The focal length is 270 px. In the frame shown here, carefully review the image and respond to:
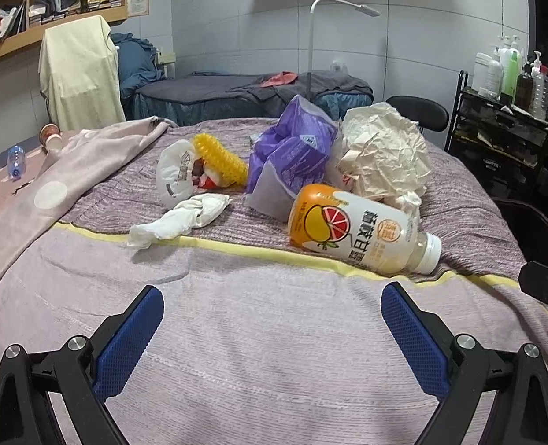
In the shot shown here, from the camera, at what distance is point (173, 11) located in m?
2.106

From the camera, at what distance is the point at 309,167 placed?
0.289m

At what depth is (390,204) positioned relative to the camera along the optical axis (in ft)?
1.029

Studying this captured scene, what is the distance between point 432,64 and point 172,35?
2.634 metres

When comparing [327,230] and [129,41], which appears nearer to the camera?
[327,230]

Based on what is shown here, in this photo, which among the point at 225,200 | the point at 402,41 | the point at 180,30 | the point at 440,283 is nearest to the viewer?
the point at 440,283

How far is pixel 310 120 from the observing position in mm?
322

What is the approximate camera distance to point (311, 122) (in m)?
0.319

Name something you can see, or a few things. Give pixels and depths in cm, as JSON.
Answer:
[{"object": "twisted white tissue", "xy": [180, 218], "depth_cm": 26.8}, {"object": "yellow spiky roll", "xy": [220, 159], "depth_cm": 32.5}, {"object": "pink spotted blanket", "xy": [44, 196], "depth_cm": 34.3}, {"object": "orange-and-white juice bottle", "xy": [361, 229], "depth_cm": 21.6}, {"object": "stool", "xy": [418, 113], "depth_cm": 96.9}, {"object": "mauve bed cover", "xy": [264, 333], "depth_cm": 17.5}]

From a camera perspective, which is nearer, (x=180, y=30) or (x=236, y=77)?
(x=236, y=77)

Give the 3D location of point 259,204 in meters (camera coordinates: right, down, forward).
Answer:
(-0.016, -0.020, 0.295)

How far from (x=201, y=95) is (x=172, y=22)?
200.5 cm

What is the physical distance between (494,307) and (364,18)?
1.495 m

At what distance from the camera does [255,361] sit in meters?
0.157

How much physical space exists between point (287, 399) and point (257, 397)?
1.8 centimetres

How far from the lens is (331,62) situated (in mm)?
1348

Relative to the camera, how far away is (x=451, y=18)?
0.764 meters

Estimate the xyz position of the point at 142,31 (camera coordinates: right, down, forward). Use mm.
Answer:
(-1373, -1950, 2031)
